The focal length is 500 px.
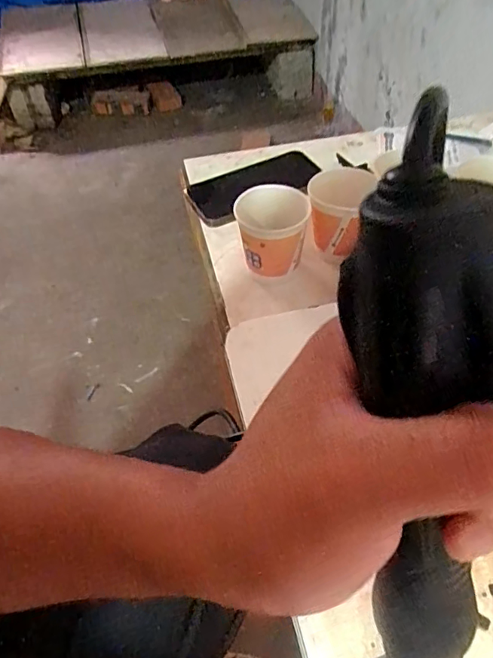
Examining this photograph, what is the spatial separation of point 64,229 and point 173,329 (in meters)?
0.604

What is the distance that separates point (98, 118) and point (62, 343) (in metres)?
1.113

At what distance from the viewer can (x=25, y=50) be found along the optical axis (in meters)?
2.001

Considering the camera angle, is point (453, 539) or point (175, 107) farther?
point (175, 107)

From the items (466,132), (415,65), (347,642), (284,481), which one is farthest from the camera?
(415,65)

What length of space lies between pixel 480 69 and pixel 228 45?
1218 mm

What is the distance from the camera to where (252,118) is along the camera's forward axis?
2250 mm

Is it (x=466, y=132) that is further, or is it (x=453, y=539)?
(x=466, y=132)

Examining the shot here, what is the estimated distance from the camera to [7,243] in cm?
165.5

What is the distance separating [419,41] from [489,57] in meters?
0.335

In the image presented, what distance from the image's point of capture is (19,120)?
79.50 inches

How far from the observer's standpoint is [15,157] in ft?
6.355

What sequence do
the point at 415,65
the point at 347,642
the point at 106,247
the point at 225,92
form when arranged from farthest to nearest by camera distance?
the point at 225,92 → the point at 106,247 → the point at 415,65 → the point at 347,642

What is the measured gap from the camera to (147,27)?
2251mm

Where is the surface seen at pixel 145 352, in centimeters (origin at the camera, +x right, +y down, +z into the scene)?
(-26.9, 6.3, 134.5)

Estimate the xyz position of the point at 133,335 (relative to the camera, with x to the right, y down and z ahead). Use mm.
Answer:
(-310, 20, 1390)

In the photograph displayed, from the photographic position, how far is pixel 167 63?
1.988 metres

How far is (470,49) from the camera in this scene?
45.90 inches

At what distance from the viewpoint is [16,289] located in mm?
1531

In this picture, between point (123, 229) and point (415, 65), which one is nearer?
point (415, 65)

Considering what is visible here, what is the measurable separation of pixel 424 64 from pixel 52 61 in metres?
1.354

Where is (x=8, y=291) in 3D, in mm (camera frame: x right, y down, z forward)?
(-705, -108, 1527)

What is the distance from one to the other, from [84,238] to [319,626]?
1577 millimetres
